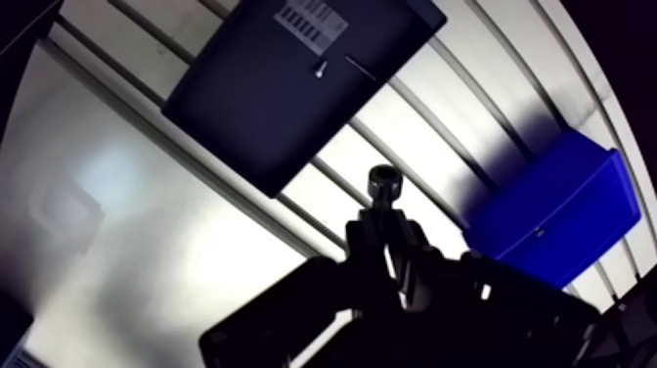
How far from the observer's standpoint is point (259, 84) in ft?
0.996

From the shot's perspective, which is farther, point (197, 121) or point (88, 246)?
point (88, 246)

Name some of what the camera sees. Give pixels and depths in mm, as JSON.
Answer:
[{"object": "black socket-head bolt", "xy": [384, 183], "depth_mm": 160}]

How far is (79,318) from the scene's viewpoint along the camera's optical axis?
17.59 inches

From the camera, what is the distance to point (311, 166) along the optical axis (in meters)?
0.343

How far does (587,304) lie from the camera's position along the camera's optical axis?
9.4 cm

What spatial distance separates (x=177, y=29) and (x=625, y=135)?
1.553 ft

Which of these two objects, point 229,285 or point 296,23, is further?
point 229,285

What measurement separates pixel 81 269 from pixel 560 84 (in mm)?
577

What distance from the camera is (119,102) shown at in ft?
1.032

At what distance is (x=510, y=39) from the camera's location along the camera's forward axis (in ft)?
0.920

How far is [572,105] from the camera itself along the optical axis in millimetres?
302

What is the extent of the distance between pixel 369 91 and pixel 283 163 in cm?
10.0

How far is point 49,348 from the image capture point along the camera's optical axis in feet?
1.632

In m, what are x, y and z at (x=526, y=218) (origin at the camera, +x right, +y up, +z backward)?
(0.188, -0.027, -0.294)

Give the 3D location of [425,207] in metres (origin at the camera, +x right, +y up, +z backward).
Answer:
(0.110, -0.019, -0.359)

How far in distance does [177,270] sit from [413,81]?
31.1 cm

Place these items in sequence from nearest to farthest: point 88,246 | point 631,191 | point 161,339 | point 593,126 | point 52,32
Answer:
point 631,191
point 52,32
point 593,126
point 88,246
point 161,339
